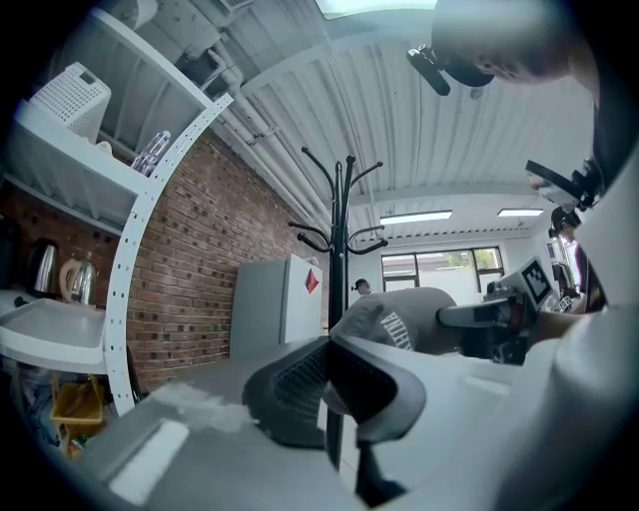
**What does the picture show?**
A fisheye view from a gripper camera shows a room with a black coat rack, a brick wall, white shelves and people wearing or holding devices.

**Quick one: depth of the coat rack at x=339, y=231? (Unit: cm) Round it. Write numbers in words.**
Forty-three centimetres.

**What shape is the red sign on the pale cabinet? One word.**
Diamond

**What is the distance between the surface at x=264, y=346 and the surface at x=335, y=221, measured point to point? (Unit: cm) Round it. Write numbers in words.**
Eighty-seven centimetres.

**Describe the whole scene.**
This is an indoor room with a white ribbed ceiling, a brick wall and windows at the back. A black coat rack stands in the middle, with white shelves holding a basket and kettles on the left. A person leans in from the right, close to the camera, and other people are partly visible farther back.

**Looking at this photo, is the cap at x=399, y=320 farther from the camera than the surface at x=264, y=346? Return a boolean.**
False

